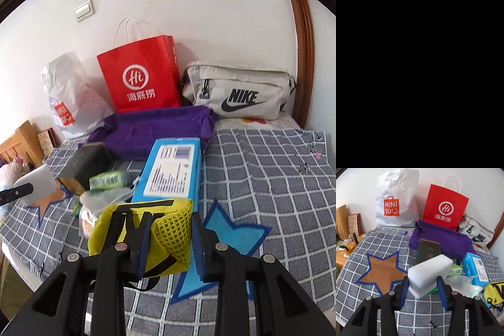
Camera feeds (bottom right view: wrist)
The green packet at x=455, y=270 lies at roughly 24 cm from the camera.
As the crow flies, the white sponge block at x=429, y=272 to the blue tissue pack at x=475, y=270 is 23 cm.
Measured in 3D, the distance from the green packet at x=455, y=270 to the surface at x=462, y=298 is 19 cm.
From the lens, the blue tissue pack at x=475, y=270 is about 24 cm away.
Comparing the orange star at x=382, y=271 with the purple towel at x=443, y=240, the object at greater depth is the purple towel.
